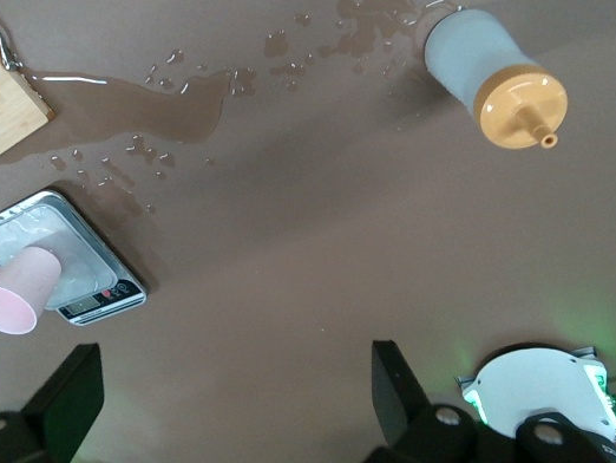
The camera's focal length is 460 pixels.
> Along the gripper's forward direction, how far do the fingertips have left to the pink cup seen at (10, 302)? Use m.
roughly 0.331 m
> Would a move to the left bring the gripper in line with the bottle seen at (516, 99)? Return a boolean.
false
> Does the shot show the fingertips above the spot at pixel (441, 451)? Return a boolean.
true
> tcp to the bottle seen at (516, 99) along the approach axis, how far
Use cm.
roughly 13.1 cm
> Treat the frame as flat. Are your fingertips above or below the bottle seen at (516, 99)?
below
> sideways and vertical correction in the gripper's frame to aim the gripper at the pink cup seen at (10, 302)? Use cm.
left: 27.3 cm / down: 11.4 cm
